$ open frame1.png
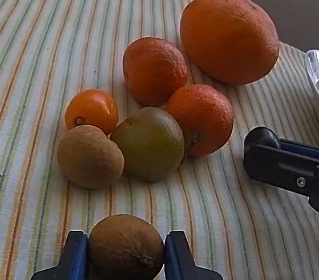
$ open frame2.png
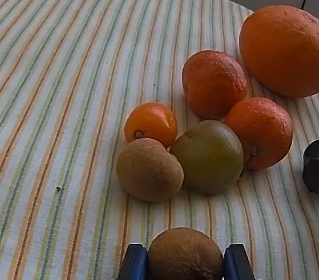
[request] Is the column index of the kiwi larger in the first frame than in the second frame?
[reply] no
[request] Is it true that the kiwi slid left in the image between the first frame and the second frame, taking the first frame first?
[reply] no
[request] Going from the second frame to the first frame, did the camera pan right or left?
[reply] right
